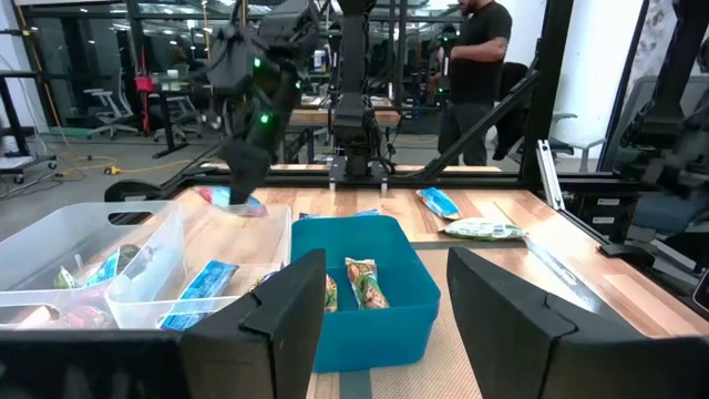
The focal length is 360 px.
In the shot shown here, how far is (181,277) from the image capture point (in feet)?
1.413

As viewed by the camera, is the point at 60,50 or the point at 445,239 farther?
the point at 60,50

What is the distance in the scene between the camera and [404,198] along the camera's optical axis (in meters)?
0.710

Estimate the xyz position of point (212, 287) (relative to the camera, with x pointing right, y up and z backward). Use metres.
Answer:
(-0.152, -0.088, -0.374)

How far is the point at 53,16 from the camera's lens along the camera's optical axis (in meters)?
3.432

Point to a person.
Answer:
(479, 67)

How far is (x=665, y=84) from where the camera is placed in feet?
1.874

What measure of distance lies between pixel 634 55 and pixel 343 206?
2.849m

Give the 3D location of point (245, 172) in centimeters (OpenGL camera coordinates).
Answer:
(-14.3, 4.0, -45.8)

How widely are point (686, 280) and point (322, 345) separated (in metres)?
0.466

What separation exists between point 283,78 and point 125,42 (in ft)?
13.252

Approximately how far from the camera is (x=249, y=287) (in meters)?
0.414

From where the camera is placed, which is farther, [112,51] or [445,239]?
[112,51]

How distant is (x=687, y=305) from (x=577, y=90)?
3227mm

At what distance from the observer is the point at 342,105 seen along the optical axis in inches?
26.72

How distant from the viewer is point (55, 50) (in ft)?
11.571

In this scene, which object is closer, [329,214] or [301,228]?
[301,228]

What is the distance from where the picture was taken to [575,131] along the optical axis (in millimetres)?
3051
